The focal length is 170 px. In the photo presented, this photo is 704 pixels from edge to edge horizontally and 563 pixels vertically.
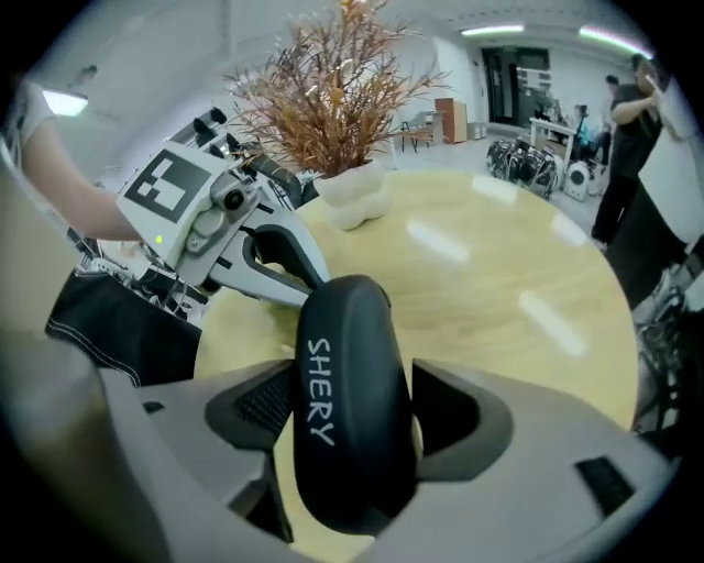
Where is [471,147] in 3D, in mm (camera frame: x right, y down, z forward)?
(2269, -2456, 2254)

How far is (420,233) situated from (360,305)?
14.1cm

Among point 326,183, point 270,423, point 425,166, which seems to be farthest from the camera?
point 425,166

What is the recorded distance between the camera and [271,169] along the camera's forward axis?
3.643 feet

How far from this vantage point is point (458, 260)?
0.511 feet

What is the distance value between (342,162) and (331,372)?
0.208 meters

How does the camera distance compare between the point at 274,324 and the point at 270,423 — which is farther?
the point at 274,324

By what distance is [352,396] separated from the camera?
7.3 cm

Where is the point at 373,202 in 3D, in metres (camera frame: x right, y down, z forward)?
(0.030, -0.102, 0.216)

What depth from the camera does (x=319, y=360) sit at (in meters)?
0.087

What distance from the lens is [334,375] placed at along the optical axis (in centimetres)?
8.0

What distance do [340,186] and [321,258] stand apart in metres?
0.100

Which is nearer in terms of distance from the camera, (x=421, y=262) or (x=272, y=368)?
(x=272, y=368)

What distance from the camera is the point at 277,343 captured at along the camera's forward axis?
0.512 feet

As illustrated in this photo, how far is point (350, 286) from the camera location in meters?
0.113

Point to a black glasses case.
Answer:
(347, 419)

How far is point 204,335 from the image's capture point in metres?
0.196

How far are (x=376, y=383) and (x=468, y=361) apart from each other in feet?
0.243
